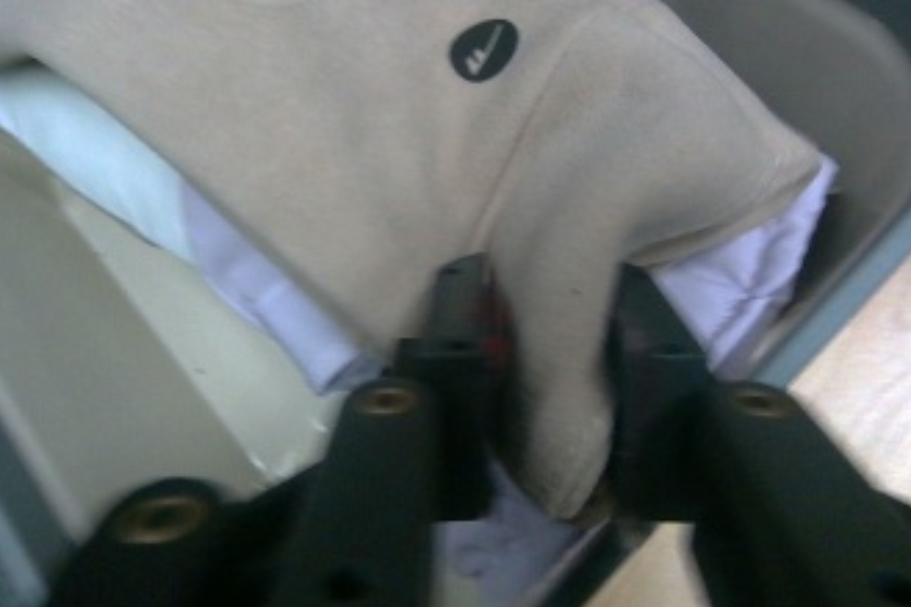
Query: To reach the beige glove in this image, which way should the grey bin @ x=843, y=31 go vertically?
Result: down
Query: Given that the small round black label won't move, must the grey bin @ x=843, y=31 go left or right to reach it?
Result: left
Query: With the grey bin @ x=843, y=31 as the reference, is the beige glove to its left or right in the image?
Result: left
